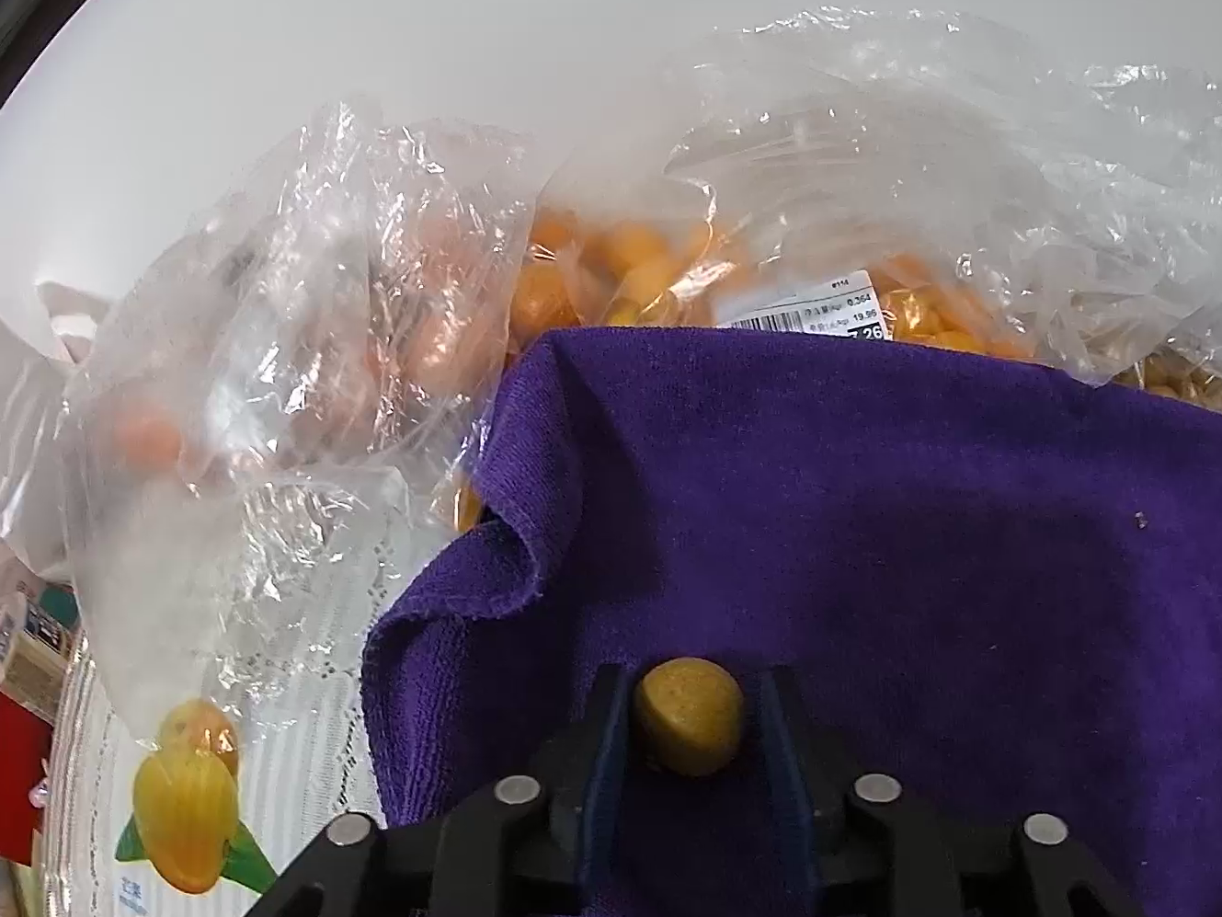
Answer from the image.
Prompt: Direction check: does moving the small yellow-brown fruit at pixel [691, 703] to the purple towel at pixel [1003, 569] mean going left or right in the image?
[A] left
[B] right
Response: B

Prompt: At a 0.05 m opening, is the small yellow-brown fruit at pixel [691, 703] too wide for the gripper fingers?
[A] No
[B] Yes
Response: A

